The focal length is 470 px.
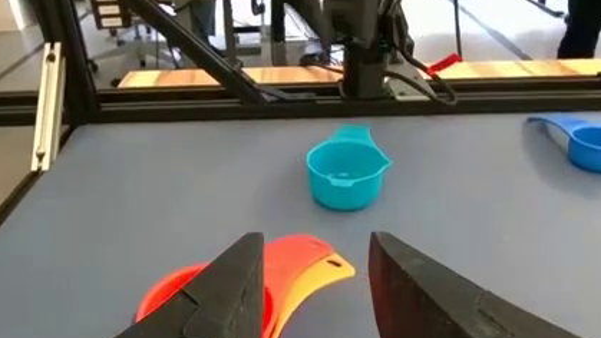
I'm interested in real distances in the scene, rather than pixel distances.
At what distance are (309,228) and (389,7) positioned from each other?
10.74 inches

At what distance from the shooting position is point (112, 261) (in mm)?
362

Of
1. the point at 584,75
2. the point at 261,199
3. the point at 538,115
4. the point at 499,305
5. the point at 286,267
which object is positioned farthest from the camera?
the point at 584,75

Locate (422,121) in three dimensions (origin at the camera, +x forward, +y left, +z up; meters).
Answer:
(0.549, -0.139, 0.055)

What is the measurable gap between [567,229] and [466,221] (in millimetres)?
77

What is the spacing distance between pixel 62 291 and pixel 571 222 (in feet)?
1.32

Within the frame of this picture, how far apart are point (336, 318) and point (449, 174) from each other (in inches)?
8.25

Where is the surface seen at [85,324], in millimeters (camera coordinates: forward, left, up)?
(309, 145, -105)

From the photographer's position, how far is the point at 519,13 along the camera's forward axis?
336.2 centimetres

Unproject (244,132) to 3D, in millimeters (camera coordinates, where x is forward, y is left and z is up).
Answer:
(540, 64, 41)

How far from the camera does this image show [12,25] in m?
3.02

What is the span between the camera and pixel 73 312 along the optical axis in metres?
0.32

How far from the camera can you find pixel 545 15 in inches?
130.06

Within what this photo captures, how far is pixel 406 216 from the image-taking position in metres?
0.40

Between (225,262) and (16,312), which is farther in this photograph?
(16,312)

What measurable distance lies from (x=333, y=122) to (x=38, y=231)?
32.6cm

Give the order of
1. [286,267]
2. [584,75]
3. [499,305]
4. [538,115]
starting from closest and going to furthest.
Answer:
[499,305]
[286,267]
[538,115]
[584,75]

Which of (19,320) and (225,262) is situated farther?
(19,320)

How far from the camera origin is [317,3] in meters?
0.31

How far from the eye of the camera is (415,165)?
0.47 meters

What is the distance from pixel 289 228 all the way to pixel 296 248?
10.4cm

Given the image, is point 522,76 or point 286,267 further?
point 522,76

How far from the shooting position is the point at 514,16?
10.845 feet
